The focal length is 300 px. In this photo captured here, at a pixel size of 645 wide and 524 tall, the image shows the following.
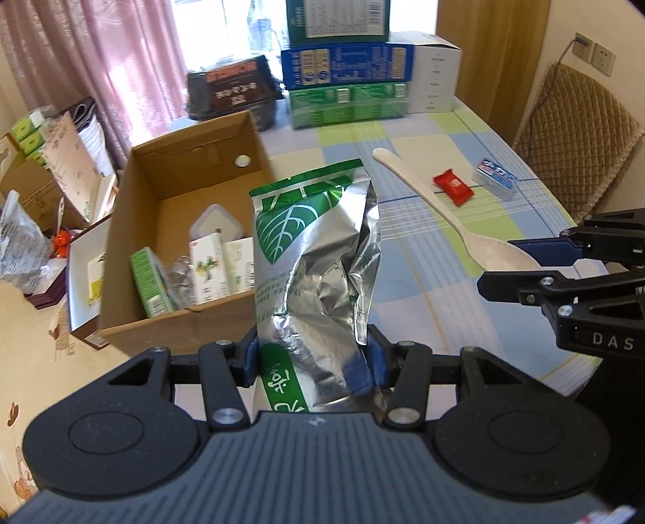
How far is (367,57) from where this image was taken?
49.5 cm

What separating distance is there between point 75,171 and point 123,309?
105.3 centimetres

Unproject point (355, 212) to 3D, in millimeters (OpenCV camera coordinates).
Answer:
(18, -21, 142)

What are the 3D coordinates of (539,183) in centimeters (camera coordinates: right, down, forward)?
(46.8, -15.4, 49.2)

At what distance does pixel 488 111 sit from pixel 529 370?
95.0cm

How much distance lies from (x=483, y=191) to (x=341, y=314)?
1.575 ft

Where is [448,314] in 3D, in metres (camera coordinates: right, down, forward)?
(0.166, 0.073, 0.349)

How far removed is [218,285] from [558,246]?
1.019ft

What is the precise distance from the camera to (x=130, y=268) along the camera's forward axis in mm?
323

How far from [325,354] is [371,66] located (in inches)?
23.24

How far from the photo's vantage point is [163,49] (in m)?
1.07

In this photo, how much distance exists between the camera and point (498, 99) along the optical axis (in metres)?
0.83

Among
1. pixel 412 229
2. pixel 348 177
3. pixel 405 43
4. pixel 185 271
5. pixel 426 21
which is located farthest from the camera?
pixel 426 21

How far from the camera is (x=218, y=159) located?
473mm

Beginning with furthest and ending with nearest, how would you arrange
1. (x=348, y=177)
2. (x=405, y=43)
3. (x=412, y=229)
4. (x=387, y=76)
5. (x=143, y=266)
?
1. (x=387, y=76)
2. (x=405, y=43)
3. (x=412, y=229)
4. (x=143, y=266)
5. (x=348, y=177)

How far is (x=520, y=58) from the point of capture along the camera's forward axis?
69.0cm

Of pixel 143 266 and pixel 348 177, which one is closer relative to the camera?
pixel 348 177

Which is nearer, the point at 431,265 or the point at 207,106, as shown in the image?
the point at 431,265

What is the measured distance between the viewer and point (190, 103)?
50.6 cm

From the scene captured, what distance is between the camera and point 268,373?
113mm

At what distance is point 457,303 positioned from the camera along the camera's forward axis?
35.7 centimetres

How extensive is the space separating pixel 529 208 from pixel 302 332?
53.5cm

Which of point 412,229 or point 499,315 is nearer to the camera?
point 499,315
